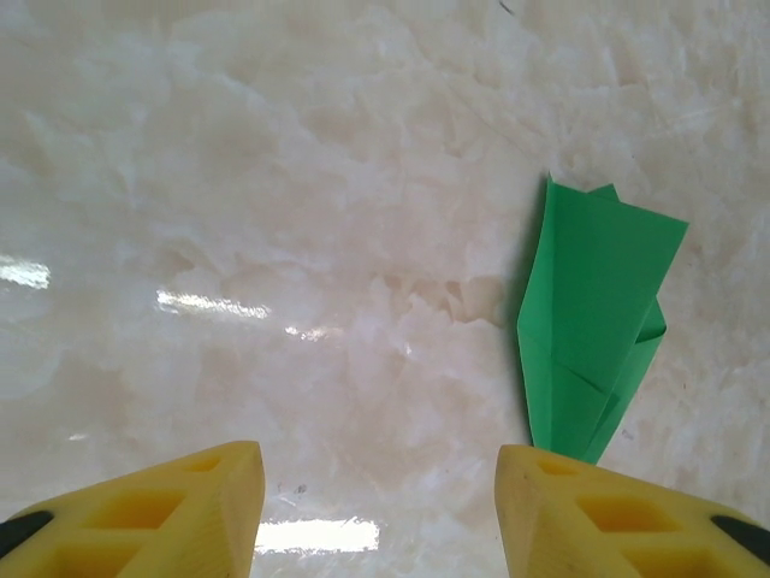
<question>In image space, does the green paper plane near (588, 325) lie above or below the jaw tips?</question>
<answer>Above.</answer>
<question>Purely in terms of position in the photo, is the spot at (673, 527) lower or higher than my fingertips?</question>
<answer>Lower.</answer>
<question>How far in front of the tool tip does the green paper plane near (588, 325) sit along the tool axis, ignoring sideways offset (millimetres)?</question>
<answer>Roughly 157 millimetres.</answer>
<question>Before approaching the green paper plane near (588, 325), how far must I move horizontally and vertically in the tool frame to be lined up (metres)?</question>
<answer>0.115 metres to the right, 0.058 metres down.</answer>
